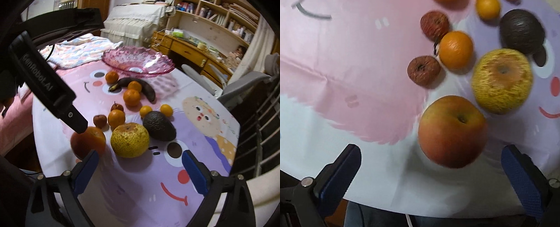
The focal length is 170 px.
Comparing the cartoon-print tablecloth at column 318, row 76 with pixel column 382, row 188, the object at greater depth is pixel column 382, row 188.
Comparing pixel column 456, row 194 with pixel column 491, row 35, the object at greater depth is pixel column 456, row 194.
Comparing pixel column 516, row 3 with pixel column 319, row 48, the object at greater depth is pixel column 516, row 3.
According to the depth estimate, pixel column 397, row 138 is 17.9 centimeters from the camera.
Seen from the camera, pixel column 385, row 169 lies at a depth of 18.4 centimeters.
